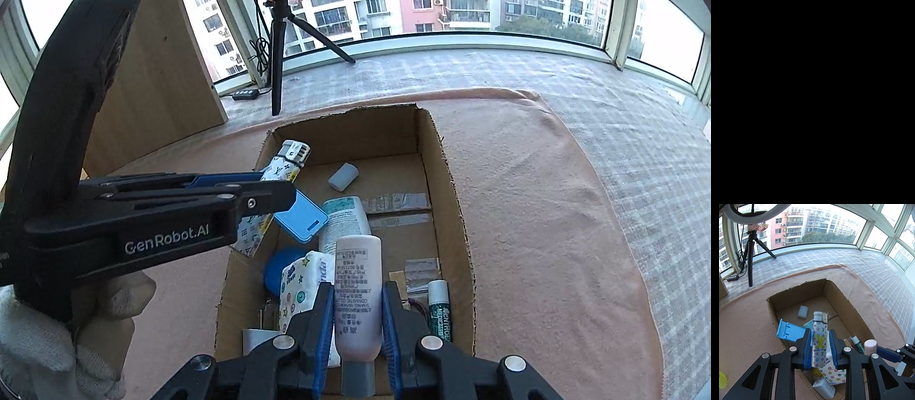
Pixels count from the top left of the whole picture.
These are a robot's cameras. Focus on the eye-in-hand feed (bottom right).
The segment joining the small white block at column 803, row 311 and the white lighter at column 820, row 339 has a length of 12.4 cm.
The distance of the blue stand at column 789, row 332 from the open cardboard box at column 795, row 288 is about 10.3 cm.
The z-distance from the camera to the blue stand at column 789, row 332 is 15.7 cm.
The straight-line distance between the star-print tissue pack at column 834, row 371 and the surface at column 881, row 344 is 20.8 cm.
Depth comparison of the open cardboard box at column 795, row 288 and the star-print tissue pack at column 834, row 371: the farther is the open cardboard box.
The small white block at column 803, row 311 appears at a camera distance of 22.8 cm.
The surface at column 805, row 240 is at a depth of 45.0 cm.
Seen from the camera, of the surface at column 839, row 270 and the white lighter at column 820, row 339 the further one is the surface at column 839, row 270.
